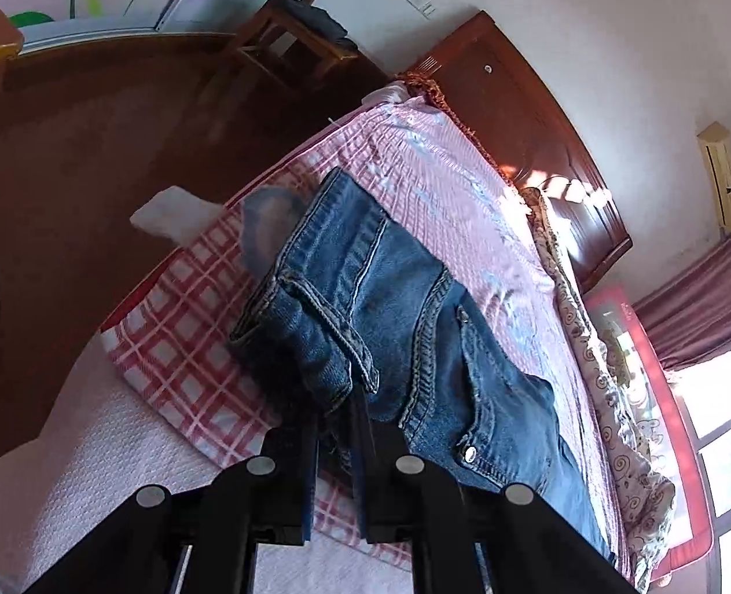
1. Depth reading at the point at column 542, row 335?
0.651 m.
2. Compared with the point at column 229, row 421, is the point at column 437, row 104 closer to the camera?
No.
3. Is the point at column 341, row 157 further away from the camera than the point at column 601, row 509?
No.
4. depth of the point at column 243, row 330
0.120 m.
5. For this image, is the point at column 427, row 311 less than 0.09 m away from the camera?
No.
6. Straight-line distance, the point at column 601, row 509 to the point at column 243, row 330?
0.793 m.
